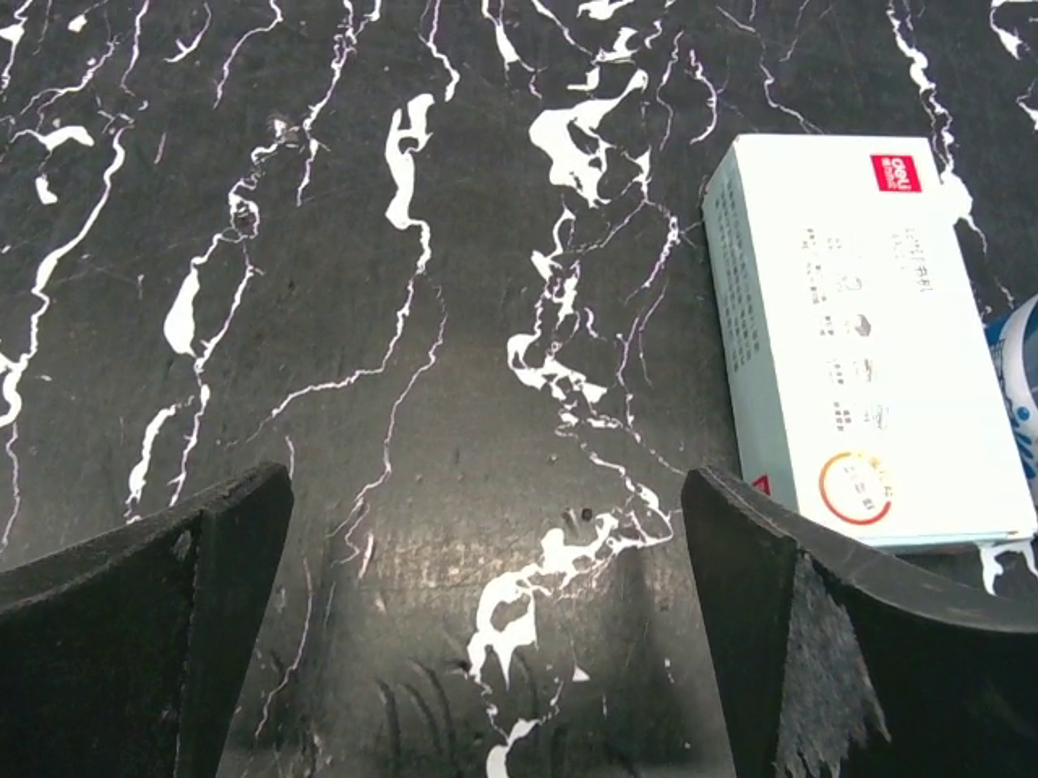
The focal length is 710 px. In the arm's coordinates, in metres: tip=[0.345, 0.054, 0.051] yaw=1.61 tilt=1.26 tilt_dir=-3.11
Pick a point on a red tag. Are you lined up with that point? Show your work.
Red tag: at (894, 166)
Going straight down, the gripper lands at: (485, 519)
Error right in the picture ≈ 0.112 m
Error up in the picture ≈ 0.090 m
Picture right, in the arm's axes = (cos(yaw), sin(yaw)) = (cos(1.61), sin(1.61)) = (-0.039, 0.999)
Picture up, in the arm's axes = (-sin(yaw), cos(yaw)) = (-0.999, -0.039)
Move = error right × picture right + error up × picture up = 0.112 × (-0.039, 0.999) + 0.090 × (-0.999, -0.039) = (-0.094, 0.108) m
New position = tip + move = (0.345, 0.054) + (-0.094, 0.108) = (0.251, 0.162) m
Length of the move = √((-0.094)² + 0.108²) = 0.143 m
Lined up (within 0.02 m)? 0.143 ≥ 0.02, so no
